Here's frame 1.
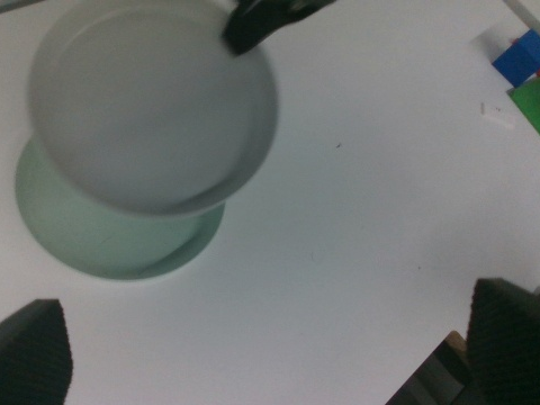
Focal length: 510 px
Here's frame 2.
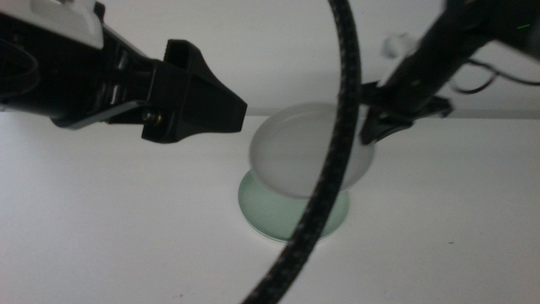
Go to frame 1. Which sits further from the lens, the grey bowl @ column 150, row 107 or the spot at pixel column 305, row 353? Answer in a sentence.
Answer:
Depth comparison of the spot at pixel column 305, row 353 and the grey bowl @ column 150, row 107: the farther is the spot at pixel column 305, row 353.
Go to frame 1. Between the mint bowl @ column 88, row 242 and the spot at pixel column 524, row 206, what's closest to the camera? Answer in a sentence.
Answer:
Of the two, the mint bowl @ column 88, row 242 and the spot at pixel column 524, row 206, the one nearest the camera is the mint bowl @ column 88, row 242.
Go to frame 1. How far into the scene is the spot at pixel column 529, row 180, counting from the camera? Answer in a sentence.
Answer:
The distance between the camera and the spot at pixel column 529, row 180 comes out to 0.661 metres.
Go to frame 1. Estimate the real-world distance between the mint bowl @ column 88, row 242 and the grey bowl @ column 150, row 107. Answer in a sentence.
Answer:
Between the mint bowl @ column 88, row 242 and the grey bowl @ column 150, row 107, the distance is 0.139 metres.
